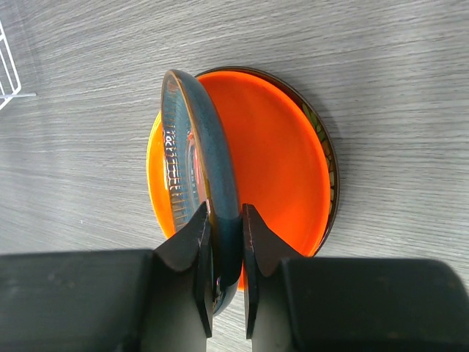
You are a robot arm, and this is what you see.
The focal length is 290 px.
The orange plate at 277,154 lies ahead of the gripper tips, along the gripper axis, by 4 cm.
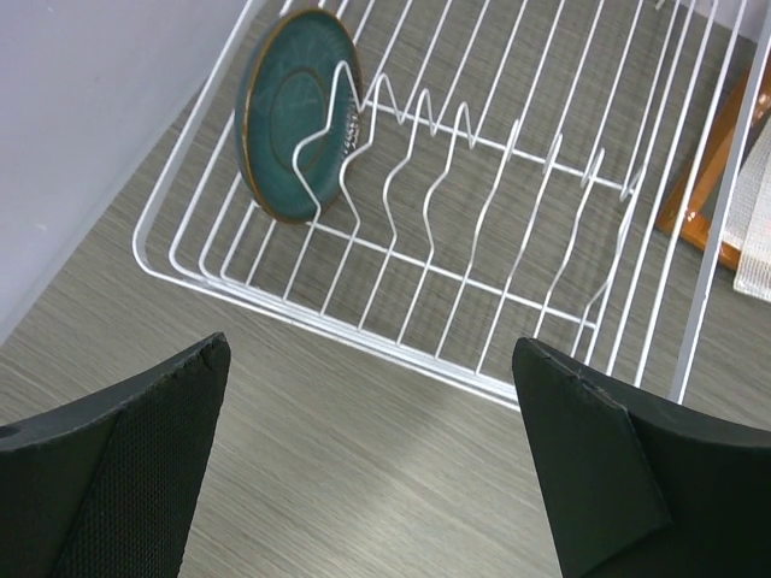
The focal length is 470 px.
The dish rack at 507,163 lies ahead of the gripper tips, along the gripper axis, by 24 cm.
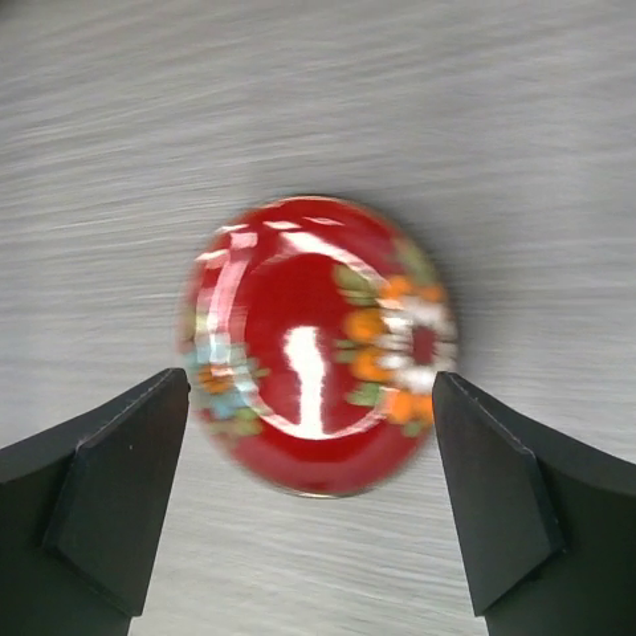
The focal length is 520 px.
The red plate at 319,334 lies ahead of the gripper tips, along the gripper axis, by 8 cm.
